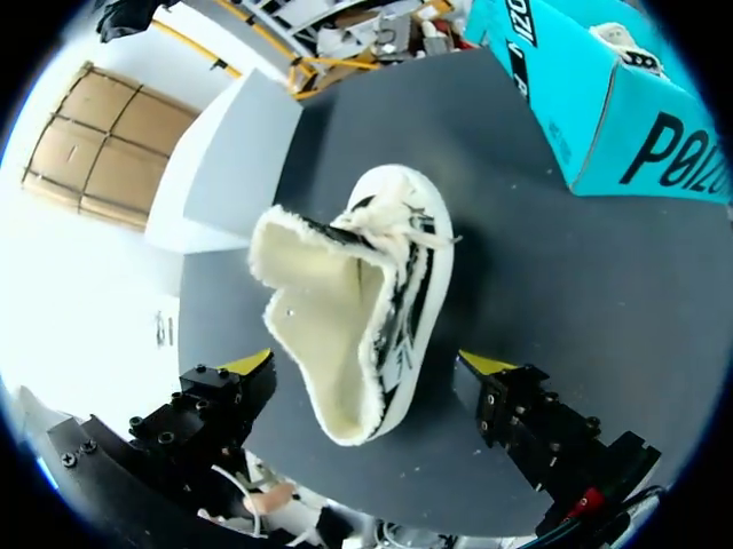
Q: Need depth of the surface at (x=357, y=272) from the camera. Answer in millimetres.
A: 187
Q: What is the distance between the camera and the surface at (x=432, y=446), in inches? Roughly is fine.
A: 7
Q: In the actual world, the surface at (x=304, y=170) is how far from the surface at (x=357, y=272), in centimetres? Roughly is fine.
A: 23
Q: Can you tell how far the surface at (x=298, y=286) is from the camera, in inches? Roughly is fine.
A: 7
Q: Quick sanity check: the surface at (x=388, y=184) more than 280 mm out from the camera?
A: No.
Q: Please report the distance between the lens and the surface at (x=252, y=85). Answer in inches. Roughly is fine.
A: 11
